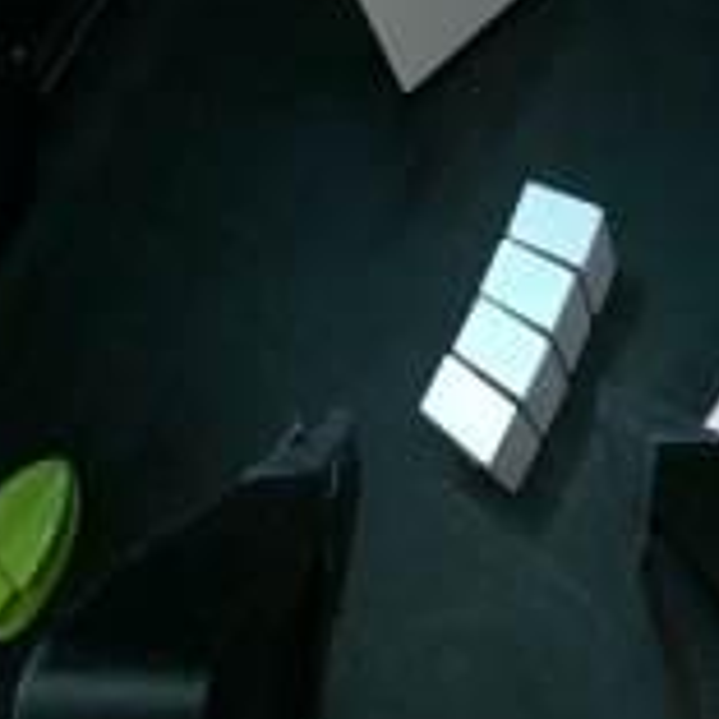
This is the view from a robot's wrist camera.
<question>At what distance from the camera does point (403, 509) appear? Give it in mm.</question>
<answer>307 mm</answer>
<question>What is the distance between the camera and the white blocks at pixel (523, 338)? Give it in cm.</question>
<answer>26.5 cm</answer>
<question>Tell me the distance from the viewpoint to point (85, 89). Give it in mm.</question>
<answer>520 mm</answer>
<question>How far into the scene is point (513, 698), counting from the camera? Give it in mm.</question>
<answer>264 mm</answer>
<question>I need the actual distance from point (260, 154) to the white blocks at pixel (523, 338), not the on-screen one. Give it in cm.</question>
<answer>20.3 cm</answer>
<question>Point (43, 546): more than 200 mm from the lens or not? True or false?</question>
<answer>true</answer>
